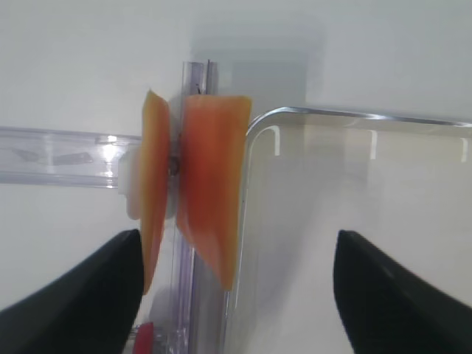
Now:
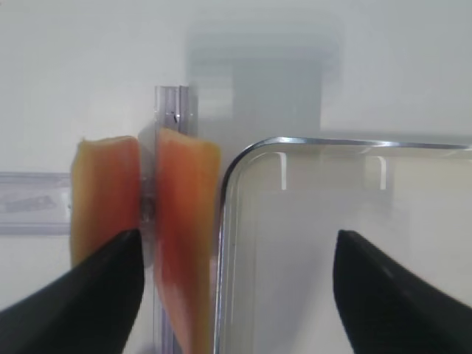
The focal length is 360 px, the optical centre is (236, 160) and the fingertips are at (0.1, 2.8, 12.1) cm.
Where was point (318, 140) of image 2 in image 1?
[319, 111]
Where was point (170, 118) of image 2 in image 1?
[195, 89]
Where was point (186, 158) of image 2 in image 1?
[221, 112]
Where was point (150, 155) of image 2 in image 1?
[176, 121]
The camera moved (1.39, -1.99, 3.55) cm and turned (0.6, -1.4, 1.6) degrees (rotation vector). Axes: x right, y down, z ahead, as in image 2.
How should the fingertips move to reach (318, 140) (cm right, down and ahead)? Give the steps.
In image 1: (319, 111)
Lens distortion: small
Without the rotation = (319, 111) rotated by (-0.6, 1.4, -1.6) degrees = (327, 112)
Parallax in y = 112 - 140 = -28 px
Pixels from centre = 112 - 160 = -48 px
Depth = (focal length × move down - pixels from centre × move ahead) / parallax = (360 × (-1.99) - (-48) × 3.55) / (-28) = (-716.4 - (-170.4)) / (-28) = -546 / (-28) = 19.5 cm
Right of the camera = (x - centre x) × depth / focal length = (318 - 236) × 19.5 / 360 = 4.4 cm
Down from the camera = (y - centre y) × depth / focal length = (140 - 160) × 19.5 / 360 = -1.1 cm
From the fingertips = (right, down, depth) - fingertips = (4.4, -1.1, 19.5) - (0.1, 2.8, 12.1) = (4.3, -3.9, 7.4) cm
Between the fingers? no
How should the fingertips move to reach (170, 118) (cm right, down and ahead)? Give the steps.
In image 1: (195, 89)
Lens distortion: small
Without the rotation = (195, 89) rotated by (-0.6, 1.4, -1.6) degrees = (202, 94)
Parallax in x = 202 - 170 = 32 px
Pixels from centre = 202 - 236 = -34 px
Depth = (focal length × move right - pixels from centre × move ahead) / parallax = (360 × 1.39 - (-34) × 3.55) / 32 = (500.4 - (-120.7)) / 32 = 621.1 / 32 = 19.4 cm
Right of the camera = (x - centre x) × depth / focal length = (170 - 236) × 19.4 / 360 = -3.6 cm
Down from the camera = (y - centre y) × depth / focal length = (118 - 160) × 19.4 / 360 = -2.3 cm
From the fingertips = (right, down, depth) - fingertips = (-3.6, -2.3, 19.4) - (0.1, 2.8, 12.1) = (-3.7, -5.1, 7.3) cm
Between the fingers? no
